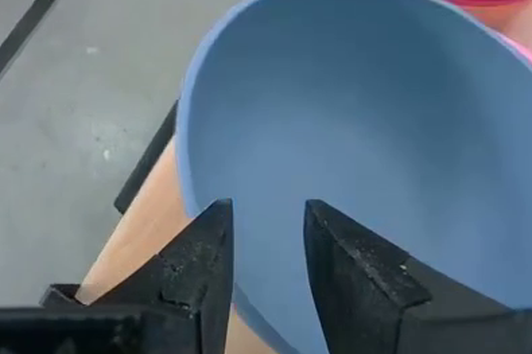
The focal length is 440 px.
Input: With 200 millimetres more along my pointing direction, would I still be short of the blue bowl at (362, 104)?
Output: no
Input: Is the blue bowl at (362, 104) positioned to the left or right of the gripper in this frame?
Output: right
